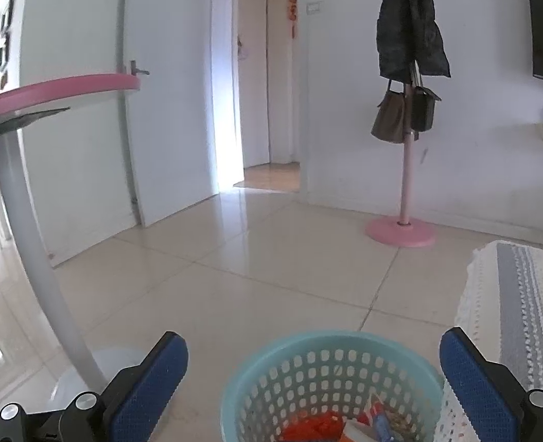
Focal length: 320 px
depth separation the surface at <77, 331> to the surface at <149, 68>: 108.9 centimeters.
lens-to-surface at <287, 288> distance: 114.7 centimeters.
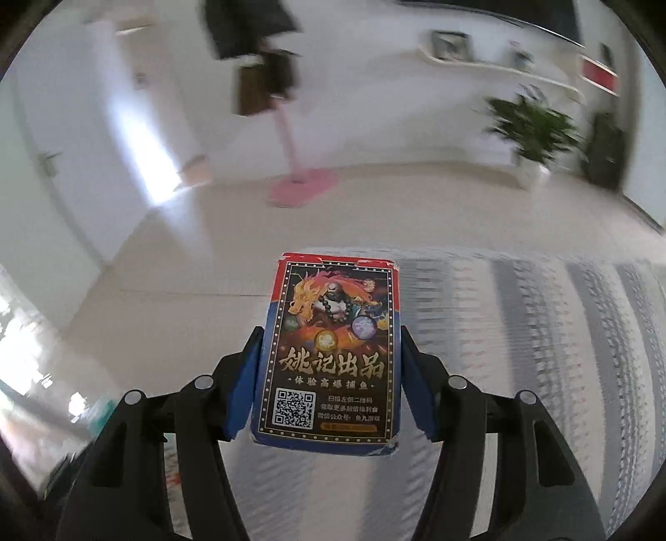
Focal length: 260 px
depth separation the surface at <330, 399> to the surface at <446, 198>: 96.1 centimeters.
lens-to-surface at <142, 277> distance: 111.6 centimeters.
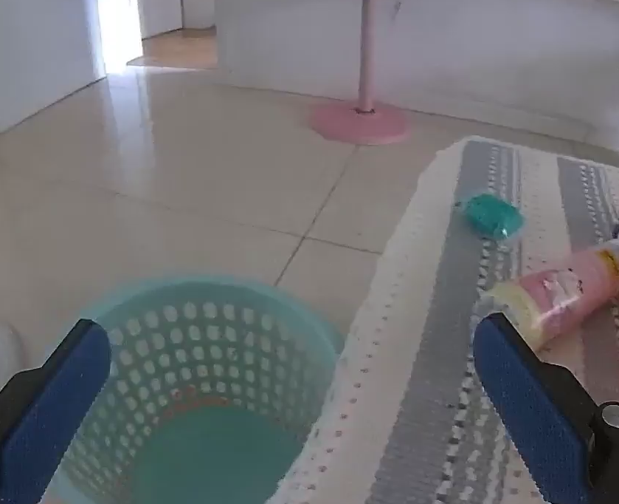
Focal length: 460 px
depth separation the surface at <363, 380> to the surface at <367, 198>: 90.5 centimeters.
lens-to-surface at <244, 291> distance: 43.3 centimeters.
